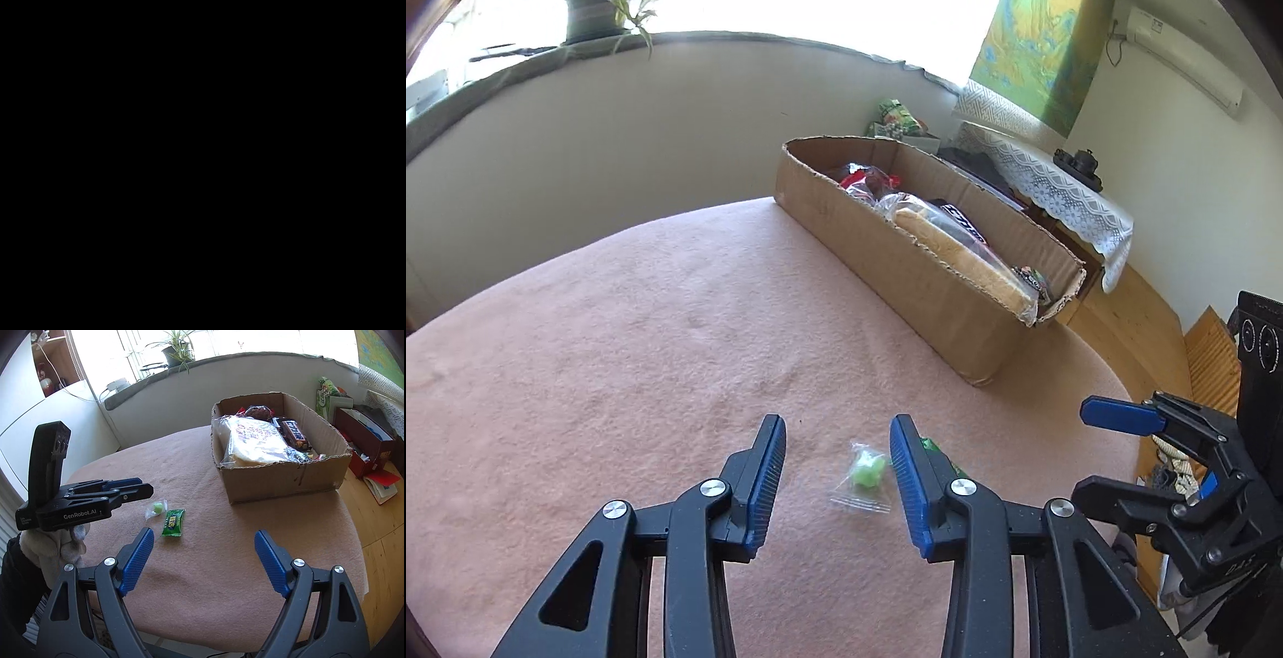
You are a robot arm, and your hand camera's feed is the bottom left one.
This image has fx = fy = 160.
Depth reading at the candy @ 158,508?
21.6 centimetres

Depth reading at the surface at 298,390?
55.2 centimetres

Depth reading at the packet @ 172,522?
18.8 centimetres

